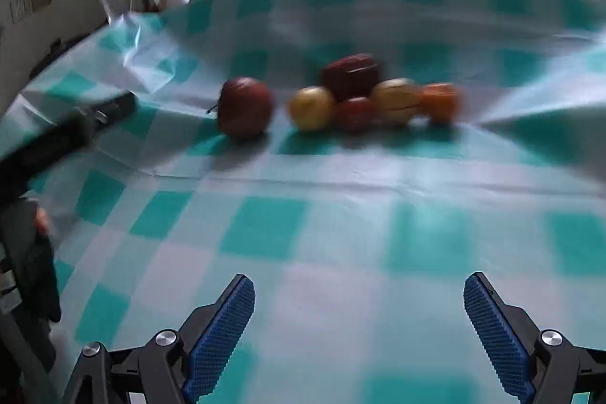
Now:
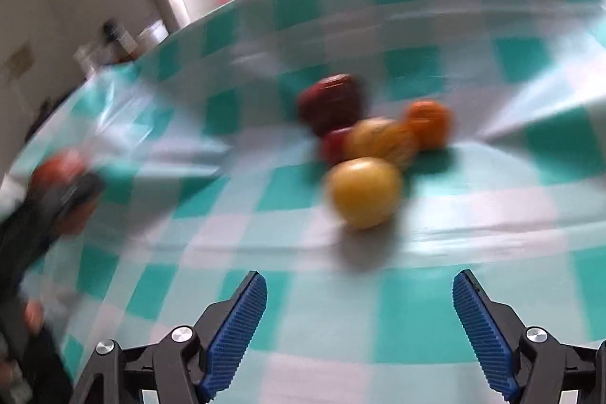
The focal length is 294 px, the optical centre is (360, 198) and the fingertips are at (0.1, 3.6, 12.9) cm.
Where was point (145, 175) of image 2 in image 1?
[164, 114]
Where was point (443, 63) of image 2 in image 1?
[453, 60]
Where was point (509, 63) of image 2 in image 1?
[511, 68]
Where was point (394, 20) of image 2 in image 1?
[416, 18]
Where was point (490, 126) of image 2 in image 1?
[486, 115]
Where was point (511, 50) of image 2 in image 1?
[514, 58]
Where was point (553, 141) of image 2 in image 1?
[539, 133]
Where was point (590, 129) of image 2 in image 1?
[571, 128]
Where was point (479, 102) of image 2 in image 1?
[480, 96]
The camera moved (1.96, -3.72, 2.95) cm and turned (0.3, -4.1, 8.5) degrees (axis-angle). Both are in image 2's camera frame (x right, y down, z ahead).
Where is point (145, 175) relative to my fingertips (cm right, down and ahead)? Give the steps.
In image 1: (164, 114)
Lens distortion: too large to triangulate
Depth by eye ≈ 25.0 cm
Right of the camera ≈ -22.8 cm
Down from the camera ≈ -2.4 cm
Offset = (right, down, depth) - fingertips = (-22.8, -2.4, 25.0) - (0.1, 3.6, 12.9) = (-22.9, -6.0, 12.1) cm
Is that point where the fingertips would close? no
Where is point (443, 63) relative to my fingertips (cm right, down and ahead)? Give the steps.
In image 1: (453, 60)
Lens distortion: too large to triangulate
Depth by eye ≈ 24.9 cm
Right of the camera ≈ 7.8 cm
Down from the camera ≈ -12.7 cm
Offset = (right, down, depth) - fingertips = (7.8, -12.7, 24.9) - (0.1, 3.6, 12.9) = (7.7, -16.3, 12.0) cm
Is that point where the fingertips would close? no
